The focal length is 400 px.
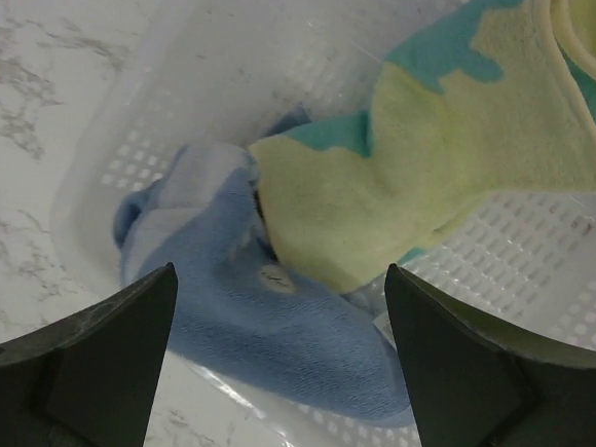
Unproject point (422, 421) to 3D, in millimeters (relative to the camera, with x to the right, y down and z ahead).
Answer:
(35, 55, 112)

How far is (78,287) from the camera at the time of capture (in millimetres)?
339

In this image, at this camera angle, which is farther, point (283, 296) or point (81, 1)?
point (81, 1)

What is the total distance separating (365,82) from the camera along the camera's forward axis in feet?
0.997

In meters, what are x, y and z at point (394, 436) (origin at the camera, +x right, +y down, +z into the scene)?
(0.078, 0.173, 0.328)

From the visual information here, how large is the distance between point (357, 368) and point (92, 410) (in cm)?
17.7

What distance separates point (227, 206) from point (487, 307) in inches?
8.63

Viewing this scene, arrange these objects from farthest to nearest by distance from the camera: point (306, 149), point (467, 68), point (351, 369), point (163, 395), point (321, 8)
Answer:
point (163, 395), point (321, 8), point (306, 149), point (351, 369), point (467, 68)

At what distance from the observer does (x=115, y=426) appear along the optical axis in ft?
0.312

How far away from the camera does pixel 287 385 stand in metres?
0.226

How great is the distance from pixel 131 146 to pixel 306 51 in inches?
6.05

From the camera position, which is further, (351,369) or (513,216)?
(513,216)

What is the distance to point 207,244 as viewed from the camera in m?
0.202

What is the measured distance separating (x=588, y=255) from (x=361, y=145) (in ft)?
0.622

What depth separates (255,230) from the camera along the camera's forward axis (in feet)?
0.804

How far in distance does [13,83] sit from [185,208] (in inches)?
9.43

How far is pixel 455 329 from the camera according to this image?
90mm

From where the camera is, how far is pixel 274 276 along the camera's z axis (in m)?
0.233

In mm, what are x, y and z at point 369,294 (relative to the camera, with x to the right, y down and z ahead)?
(53, 52, 299)

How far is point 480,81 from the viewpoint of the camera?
208mm

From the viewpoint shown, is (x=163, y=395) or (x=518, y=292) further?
(x=163, y=395)

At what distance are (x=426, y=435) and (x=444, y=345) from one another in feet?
0.101

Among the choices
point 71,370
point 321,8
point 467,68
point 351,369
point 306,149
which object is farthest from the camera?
point 321,8
